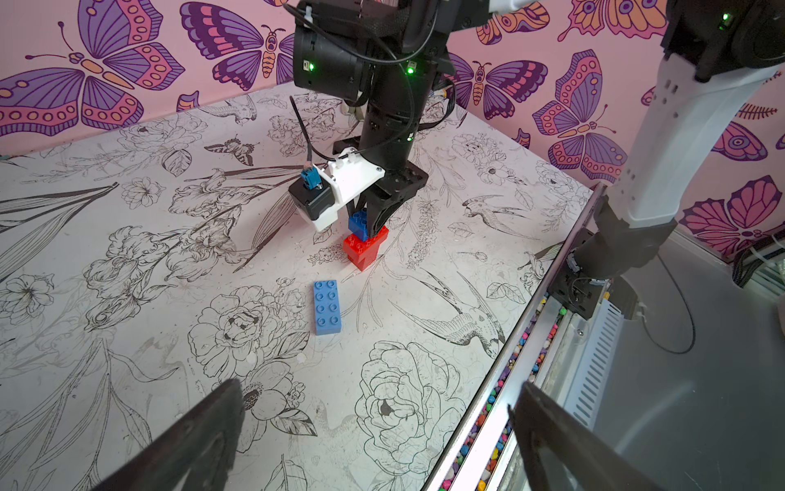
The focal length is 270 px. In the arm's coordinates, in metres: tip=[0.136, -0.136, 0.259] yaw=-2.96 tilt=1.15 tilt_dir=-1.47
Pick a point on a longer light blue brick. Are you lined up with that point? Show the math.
Longer light blue brick: at (327, 307)
Going straight down, the gripper lands at: (340, 449)
Offset right in the image ≈ -0.030 m
Offset up in the image ≈ 0.140 m
Image right, in the arm's axes = (cos(yaw), sin(yaw)) = (cos(-2.96), sin(-2.96)) = (-0.984, -0.181)
Image up, in the arm's axes = (-sin(yaw), cos(yaw)) = (0.181, -0.984)
Move = offset right × image right + offset up × image up = -0.030 × (-0.984, -0.181) + 0.140 × (0.181, -0.984) = (0.055, -0.132) m
New position = tip + move = (0.136, -0.136) + (0.055, -0.132) = (0.191, -0.268) m
Distance to move = √(0.055² + (-0.132)²) = 0.143 m
Lined up (within 0.02 m)? 0.143 ≥ 0.02, so no
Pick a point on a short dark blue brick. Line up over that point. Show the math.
Short dark blue brick: at (358, 223)
Going straight down, the gripper lands at: (340, 449)
Offset right in the image ≈ -0.001 m
Offset up in the image ≈ 0.227 m
Image right, in the arm's axes = (cos(yaw), sin(yaw)) = (cos(-2.96), sin(-2.96)) = (-0.984, -0.181)
Image up, in the arm's axes = (-sin(yaw), cos(yaw)) = (0.181, -0.984)
Move = offset right × image right + offset up × image up = -0.001 × (-0.984, -0.181) + 0.227 × (0.181, -0.984) = (0.042, -0.223) m
New position = tip + move = (0.136, -0.136) + (0.042, -0.223) = (0.178, -0.359) m
Distance to move = √(0.042² + (-0.223)²) = 0.227 m
Lined up before the move (within 0.02 m)? 0.227 ≥ 0.02, so no
